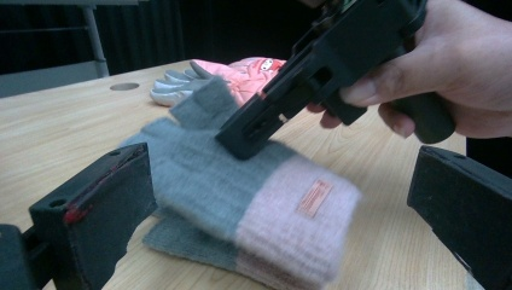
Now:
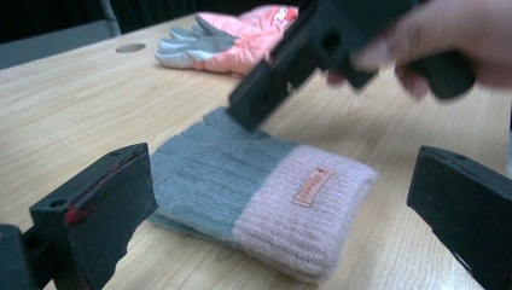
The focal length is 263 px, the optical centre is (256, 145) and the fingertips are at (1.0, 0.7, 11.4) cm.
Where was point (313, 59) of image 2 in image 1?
[305, 90]
